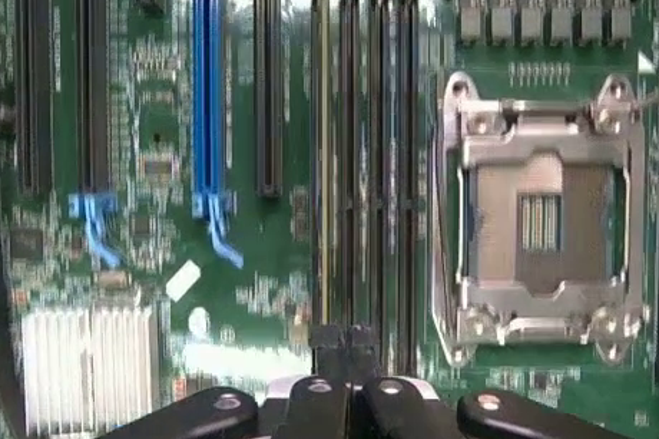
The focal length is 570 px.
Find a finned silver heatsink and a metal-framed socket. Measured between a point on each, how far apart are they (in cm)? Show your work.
Finned silver heatsink: at (90, 370), depth ≈ 19.5 cm
Metal-framed socket: at (543, 220), depth ≈ 19.9 cm
Difference across the image ≈ 16.8 cm
Depth difference = 19.9 − 19.5 = 0.4 cm
Straight-line distance = √(difference across the image² + depth difference²) = √(16.8² + 0.4²) = 16.8 cm
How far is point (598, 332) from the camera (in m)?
0.20
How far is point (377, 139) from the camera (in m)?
0.20
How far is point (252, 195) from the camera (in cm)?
20.1
